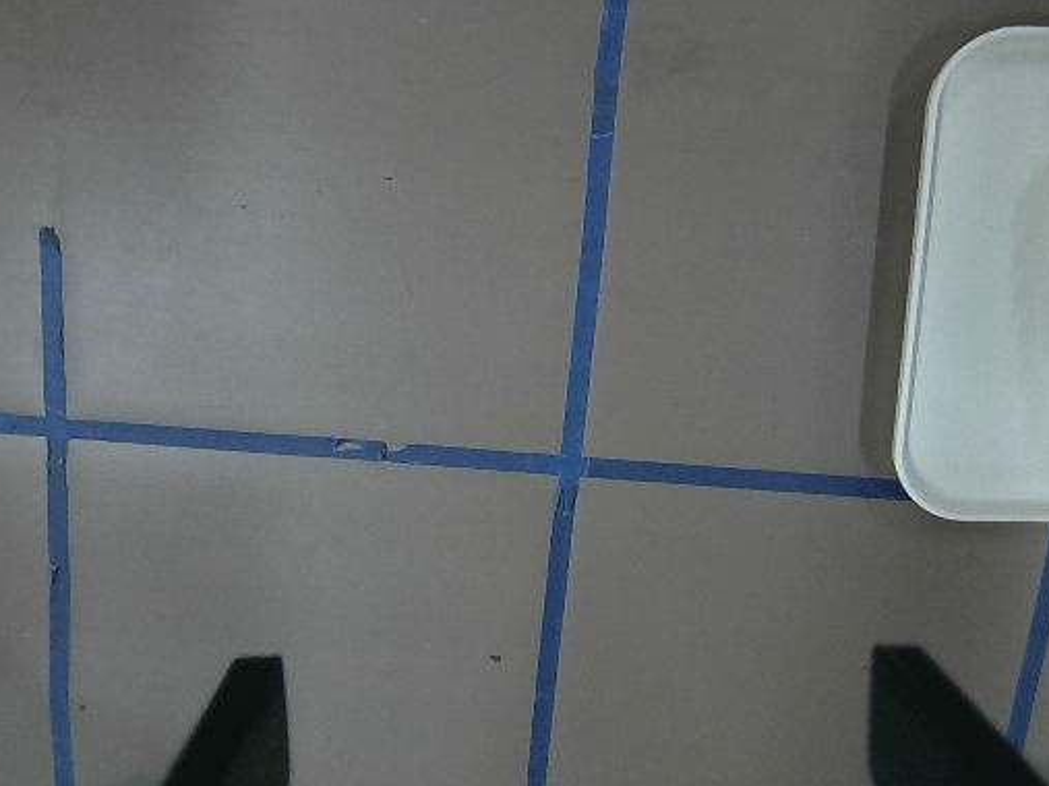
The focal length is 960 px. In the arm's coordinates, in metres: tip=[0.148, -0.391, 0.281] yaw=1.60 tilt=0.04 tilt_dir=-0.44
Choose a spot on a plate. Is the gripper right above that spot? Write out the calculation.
Plate: at (1008, 437)
Where the gripper would land: (540, 357)
Gap right in the picture ≈ 0.217 m
Gap up in the picture ≈ -0.041 m
Picture right, in the arm's axes = (cos(yaw), sin(yaw)) = (cos(1.60), sin(1.60)) = (-0.029, 1.000)
Picture up, in the arm's axes = (-sin(yaw), cos(yaw)) = (-1.000, -0.029)
Move = gap right × picture right + gap up × picture up = 0.217 × (-0.029, 1.000) + (-0.041) × (-1.000, -0.029) = (0.035, 0.218) m
New position = tip + move = (0.148, -0.391) + (0.035, 0.218) = (0.183, -0.173) m
Length of the move = √(0.035² + 0.218²) = 0.221 m
Lined up (within 0.02 m)? 0.221 ≥ 0.02, so no
